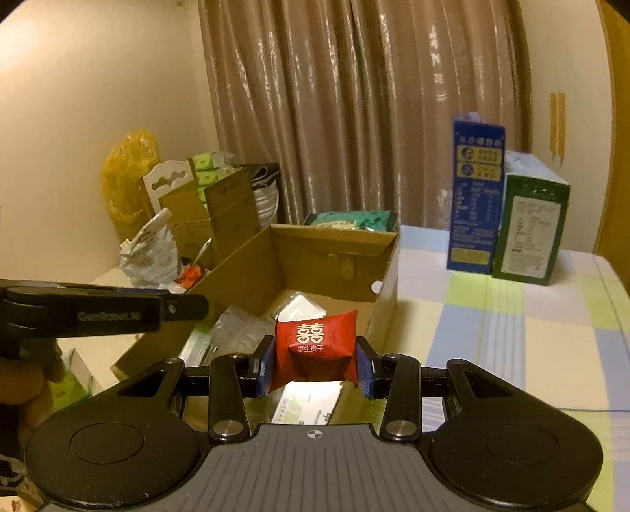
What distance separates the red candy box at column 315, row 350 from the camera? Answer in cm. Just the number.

13.0

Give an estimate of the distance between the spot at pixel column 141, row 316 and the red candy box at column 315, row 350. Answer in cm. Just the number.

9.1

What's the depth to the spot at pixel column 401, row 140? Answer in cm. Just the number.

132.0

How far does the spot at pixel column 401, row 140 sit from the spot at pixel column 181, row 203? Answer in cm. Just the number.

107.1

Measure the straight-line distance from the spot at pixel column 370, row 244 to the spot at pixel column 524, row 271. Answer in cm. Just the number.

31.4

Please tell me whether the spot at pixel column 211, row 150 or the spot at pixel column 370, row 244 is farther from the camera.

spot at pixel column 211, row 150

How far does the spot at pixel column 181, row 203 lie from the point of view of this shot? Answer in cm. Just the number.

111.9

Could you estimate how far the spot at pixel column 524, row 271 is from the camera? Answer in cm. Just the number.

44.9

